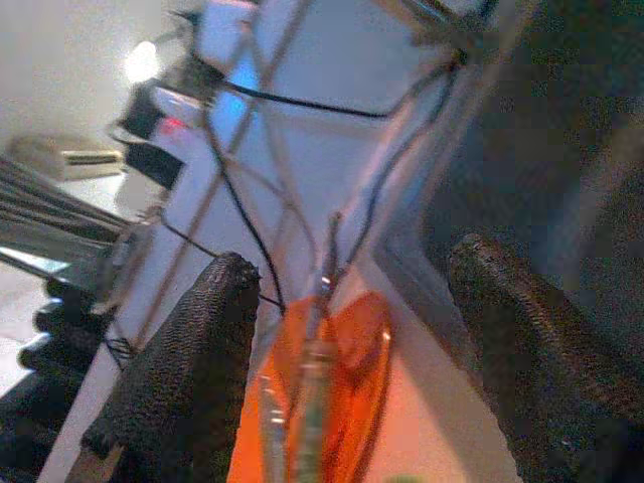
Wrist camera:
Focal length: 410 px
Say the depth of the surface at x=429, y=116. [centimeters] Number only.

47.6

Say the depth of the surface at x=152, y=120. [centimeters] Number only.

50.0

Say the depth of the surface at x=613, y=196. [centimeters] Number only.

39.8

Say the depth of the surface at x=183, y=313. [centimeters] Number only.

7.6

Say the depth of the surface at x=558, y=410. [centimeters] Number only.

6.2

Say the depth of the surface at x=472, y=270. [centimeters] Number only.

8.9

